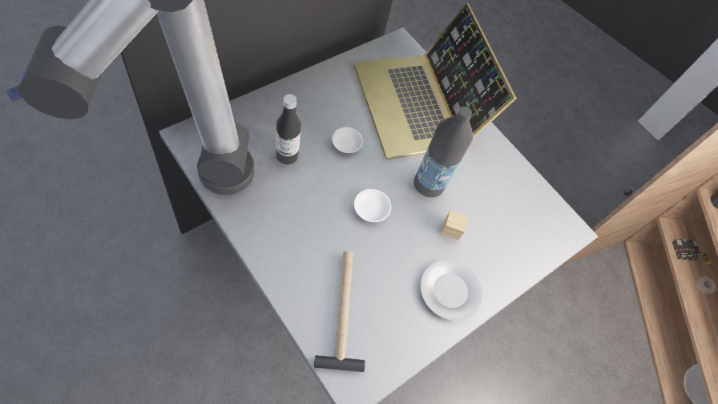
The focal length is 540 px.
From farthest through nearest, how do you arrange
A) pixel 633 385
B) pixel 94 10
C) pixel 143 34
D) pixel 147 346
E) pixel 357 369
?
pixel 633 385 → pixel 147 346 → pixel 143 34 → pixel 357 369 → pixel 94 10

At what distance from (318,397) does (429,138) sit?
3.298 feet

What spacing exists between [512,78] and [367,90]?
1473mm

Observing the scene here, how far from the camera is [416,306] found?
4.222ft

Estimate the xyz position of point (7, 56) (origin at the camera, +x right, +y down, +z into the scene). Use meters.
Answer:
(-1.567, -0.649, 2.402)

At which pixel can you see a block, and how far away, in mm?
(454, 224), 1355 mm

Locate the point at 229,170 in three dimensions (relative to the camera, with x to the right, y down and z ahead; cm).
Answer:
(-30.6, -7.5, 127.3)

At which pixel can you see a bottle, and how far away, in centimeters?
(288, 132), 130.5 centimeters

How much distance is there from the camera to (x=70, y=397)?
70.30 inches

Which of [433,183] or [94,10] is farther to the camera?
[433,183]

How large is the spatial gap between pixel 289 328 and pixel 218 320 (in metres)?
0.852

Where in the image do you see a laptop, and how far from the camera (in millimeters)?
(434,87), 1617 millimeters

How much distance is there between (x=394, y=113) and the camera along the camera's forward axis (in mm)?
1547

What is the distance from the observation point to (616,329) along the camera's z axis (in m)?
2.190

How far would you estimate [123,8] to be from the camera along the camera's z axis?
33.18 inches

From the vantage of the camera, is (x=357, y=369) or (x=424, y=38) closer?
(x=357, y=369)

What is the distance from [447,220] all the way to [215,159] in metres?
0.585

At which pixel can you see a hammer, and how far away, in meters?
(342, 326), 1.212 meters

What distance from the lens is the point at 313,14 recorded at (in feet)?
5.121

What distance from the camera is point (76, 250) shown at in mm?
2025

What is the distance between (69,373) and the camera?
1819mm
